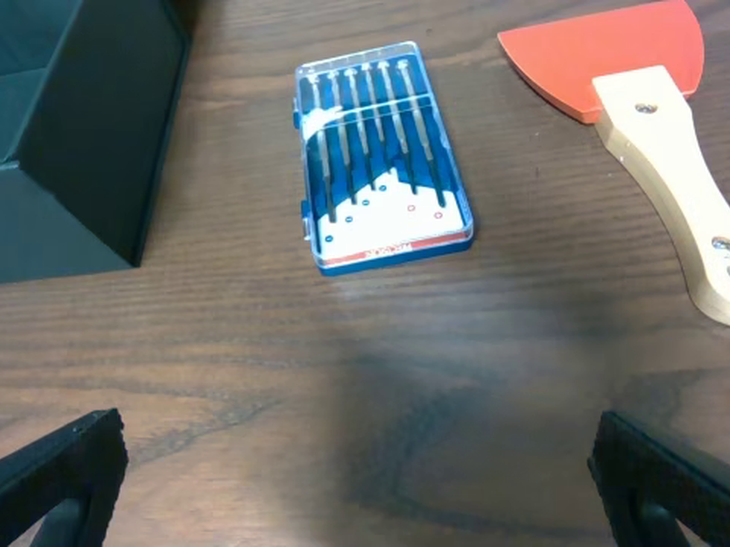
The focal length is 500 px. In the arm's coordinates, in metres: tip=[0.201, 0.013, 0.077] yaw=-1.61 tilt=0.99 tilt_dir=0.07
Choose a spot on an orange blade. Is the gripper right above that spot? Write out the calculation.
Orange blade: at (574, 50)
Going straight down, the gripper lands at: (399, 507)
Gap right in the picture ~ 0.100 m
Gap up in the picture ~ 0.208 m
Picture right, in the arm's axes = (cos(yaw), sin(yaw)) = (cos(-1.61), sin(-1.61)) = (-0.039, -0.999)
Picture up, in the arm's axes = (-sin(yaw), cos(yaw)) = (0.999, -0.039)
Move = gap right * picture right + gap up * picture up = 0.100 * (-0.039, -0.999) + 0.208 * (0.999, -0.039) = (0.204, -0.108) m
New position = tip + move = (0.201, 0.013) + (0.204, -0.108) = (0.405, -0.095) m
Length of the move = sqrt(0.204**2 + (-0.108)**2) = 0.231 m
Lined up (within 0.02 m)? 0.231 >= 0.02, so no
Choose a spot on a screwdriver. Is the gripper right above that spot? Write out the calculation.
Screwdriver: at (405, 63)
Going straight down, the gripper lands at: (399, 507)
Gap right in the picture ~ 0.014 m
Gap up in the picture ~ 0.222 m
Picture right, in the arm's axes = (cos(yaw), sin(yaw)) = (cos(-1.61), sin(-1.61)) = (-0.039, -0.999)
Picture up, in the arm's axes = (-sin(yaw), cos(yaw)) = (0.999, -0.039)
Move = gap right * picture right + gap up * picture up = 0.014 * (-0.039, -0.999) + 0.222 * (0.999, -0.039) = (0.221, -0.023) m
New position = tip + move = (0.201, 0.013) + (0.221, -0.023) = (0.422, -0.010) m
Length of the move = sqrt(0.221**2 + (-0.023)**2) = 0.222 m
Lined up (within 0.02 m)? 0.222 >= 0.02, so no
